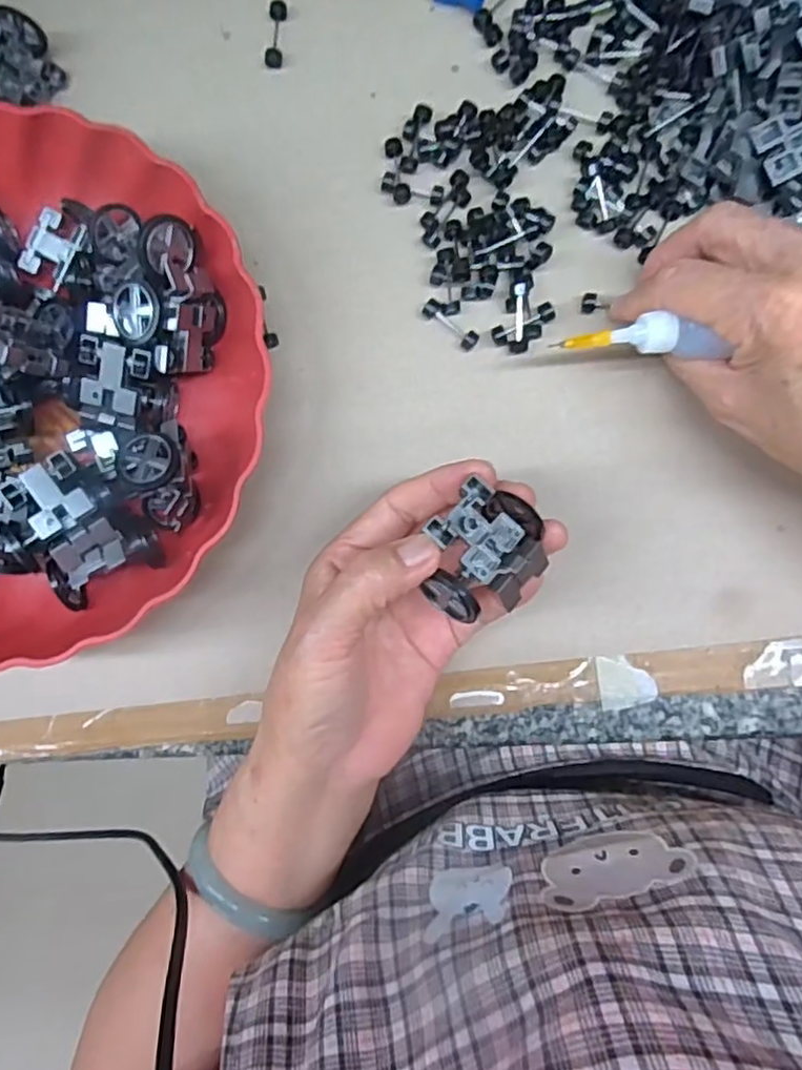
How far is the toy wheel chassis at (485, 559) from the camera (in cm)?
26.2
